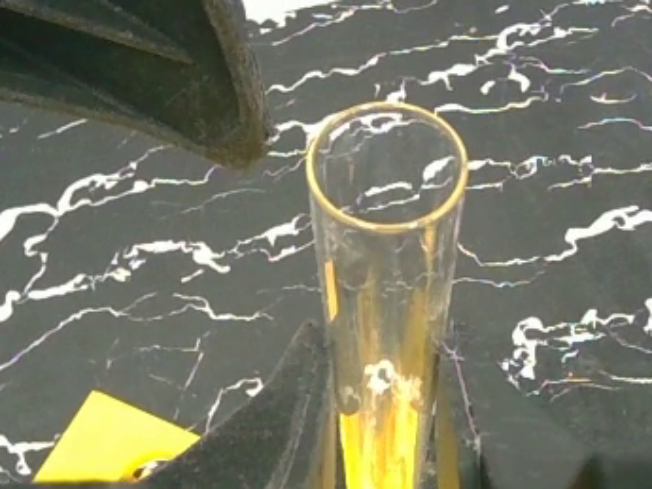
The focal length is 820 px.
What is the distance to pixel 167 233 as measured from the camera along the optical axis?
415mm

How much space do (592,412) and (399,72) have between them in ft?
0.74

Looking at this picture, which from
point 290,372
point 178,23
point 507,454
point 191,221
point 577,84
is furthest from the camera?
point 577,84

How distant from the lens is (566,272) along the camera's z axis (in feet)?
1.29

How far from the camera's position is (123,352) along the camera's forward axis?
38.0cm

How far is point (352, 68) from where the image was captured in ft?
1.56

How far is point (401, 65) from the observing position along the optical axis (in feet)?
1.56

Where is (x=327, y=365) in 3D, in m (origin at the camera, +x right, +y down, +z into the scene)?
(0.001, 0.018, 0.122)

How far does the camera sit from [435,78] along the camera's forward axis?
0.47m

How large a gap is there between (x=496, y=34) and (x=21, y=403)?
1.079ft

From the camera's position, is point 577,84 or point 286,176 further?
point 577,84

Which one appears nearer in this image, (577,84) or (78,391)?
(78,391)

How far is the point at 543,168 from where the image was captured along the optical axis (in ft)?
1.41

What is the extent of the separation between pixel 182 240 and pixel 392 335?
30.9 centimetres

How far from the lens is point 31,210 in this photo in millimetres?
426

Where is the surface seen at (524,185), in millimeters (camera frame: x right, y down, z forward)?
(105, -31, 425)

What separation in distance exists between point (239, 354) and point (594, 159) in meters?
0.21

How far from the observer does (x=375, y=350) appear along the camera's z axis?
0.12 metres

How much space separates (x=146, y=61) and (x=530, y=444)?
0.11 m

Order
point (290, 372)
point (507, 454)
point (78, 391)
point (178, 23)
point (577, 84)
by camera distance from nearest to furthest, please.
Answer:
point (507, 454) < point (290, 372) < point (178, 23) < point (78, 391) < point (577, 84)

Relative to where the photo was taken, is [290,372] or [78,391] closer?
[290,372]

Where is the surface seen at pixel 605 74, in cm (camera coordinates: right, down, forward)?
(16.5, -10.0, 46.8)

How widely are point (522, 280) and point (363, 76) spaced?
0.16m
